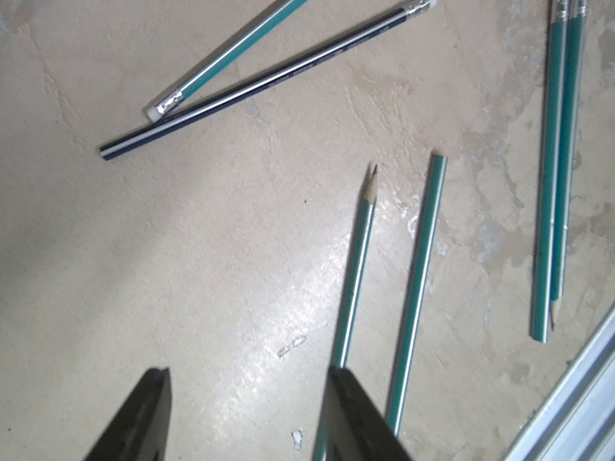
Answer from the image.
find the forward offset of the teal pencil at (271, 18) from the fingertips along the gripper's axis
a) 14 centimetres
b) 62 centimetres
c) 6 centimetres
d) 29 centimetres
a
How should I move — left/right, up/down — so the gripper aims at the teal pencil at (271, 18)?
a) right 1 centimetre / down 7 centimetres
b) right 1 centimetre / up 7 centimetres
b
